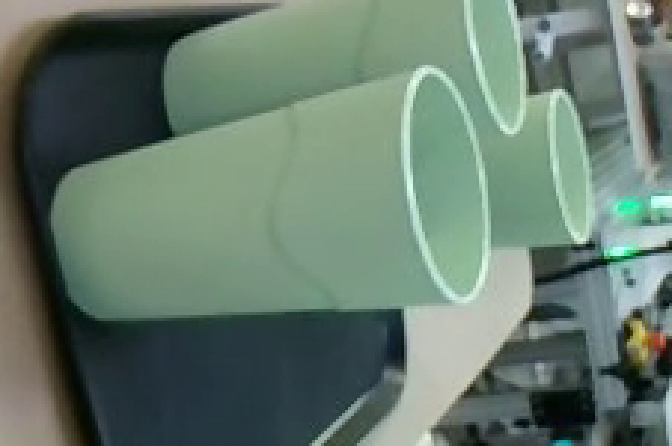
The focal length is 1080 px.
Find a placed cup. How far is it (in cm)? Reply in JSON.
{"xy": [346, 197], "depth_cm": 35.4}
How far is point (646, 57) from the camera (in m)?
2.30
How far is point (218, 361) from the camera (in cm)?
52.2
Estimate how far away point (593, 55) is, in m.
2.49
